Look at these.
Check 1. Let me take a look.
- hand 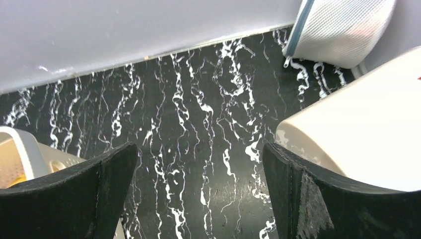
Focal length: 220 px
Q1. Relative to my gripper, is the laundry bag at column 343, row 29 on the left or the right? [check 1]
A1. right

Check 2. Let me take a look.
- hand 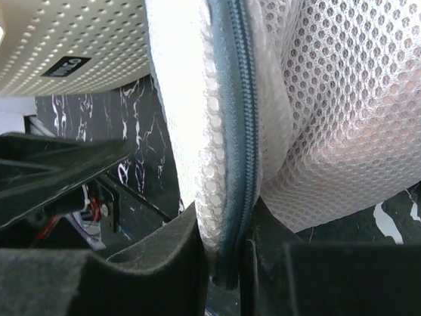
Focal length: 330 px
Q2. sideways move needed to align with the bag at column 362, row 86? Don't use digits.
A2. right six centimetres

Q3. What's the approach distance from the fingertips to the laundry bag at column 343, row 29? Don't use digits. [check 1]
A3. twenty-five centimetres

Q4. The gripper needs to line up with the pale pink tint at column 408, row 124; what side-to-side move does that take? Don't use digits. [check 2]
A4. right seven centimetres

